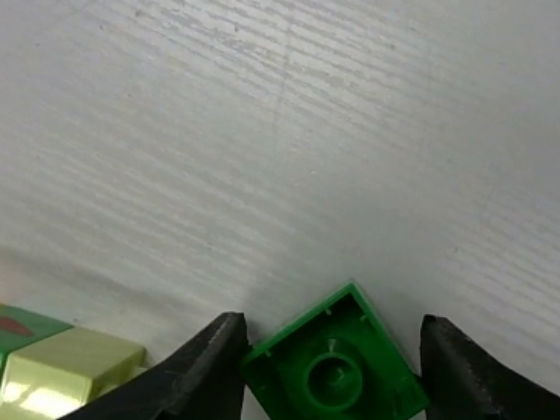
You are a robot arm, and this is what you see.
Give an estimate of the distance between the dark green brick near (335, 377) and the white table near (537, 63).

9.0 centimetres.

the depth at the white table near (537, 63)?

14.4 centimetres.

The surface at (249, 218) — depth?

15.3 centimetres.

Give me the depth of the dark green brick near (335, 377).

13.9 centimetres.

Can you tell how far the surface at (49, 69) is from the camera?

16.0 centimetres.

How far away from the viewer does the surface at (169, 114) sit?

15.6 centimetres.

